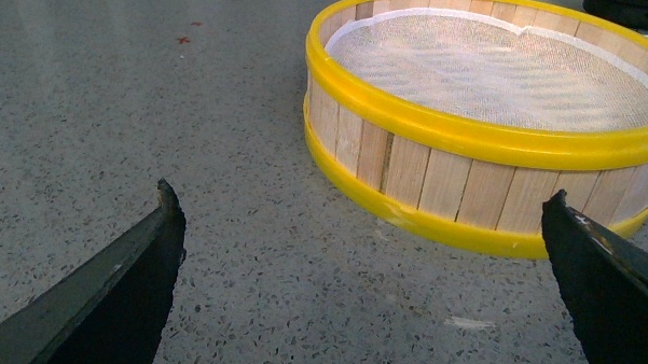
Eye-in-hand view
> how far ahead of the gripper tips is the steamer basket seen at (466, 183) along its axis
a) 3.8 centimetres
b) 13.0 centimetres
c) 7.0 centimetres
c
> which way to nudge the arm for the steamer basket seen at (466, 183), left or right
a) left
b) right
b
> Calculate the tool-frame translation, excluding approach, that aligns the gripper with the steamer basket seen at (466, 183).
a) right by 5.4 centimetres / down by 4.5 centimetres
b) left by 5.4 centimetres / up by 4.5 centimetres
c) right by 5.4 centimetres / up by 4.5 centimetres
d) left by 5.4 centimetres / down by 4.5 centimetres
a
